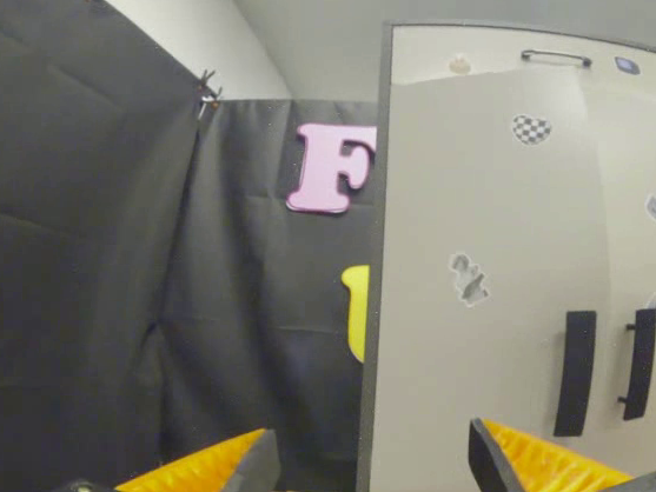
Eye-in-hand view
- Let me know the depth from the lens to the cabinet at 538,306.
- Somewhere near 15.5 inches.
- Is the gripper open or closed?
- It is open.
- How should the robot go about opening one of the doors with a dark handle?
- Grip the handle firmly and pull it slowly and steadily.
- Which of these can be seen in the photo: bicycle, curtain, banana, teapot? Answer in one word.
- Curtain
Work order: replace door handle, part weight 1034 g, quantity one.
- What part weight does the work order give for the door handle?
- The work order gives a part weight of 1034 g.
